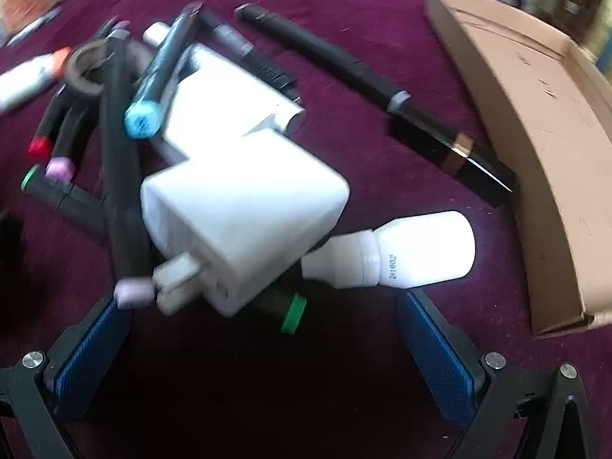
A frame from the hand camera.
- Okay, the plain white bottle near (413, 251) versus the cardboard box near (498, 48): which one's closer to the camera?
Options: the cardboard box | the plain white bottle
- the plain white bottle
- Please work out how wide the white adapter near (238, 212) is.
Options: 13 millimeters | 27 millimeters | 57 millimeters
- 57 millimeters
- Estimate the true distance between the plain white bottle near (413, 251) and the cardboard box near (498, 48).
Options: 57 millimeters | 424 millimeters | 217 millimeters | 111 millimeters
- 217 millimeters
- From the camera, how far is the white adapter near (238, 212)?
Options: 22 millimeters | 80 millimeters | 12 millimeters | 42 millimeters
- 80 millimeters
